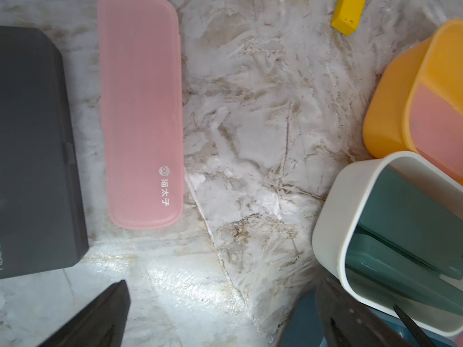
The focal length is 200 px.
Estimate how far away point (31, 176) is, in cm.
16.6
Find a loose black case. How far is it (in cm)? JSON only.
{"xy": [14, 144], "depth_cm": 16.3}
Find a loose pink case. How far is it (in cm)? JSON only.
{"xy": [140, 114], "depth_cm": 19.2}
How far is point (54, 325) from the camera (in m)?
0.200
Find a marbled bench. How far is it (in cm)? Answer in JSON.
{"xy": [248, 120], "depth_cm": 23.5}
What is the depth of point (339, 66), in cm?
26.1
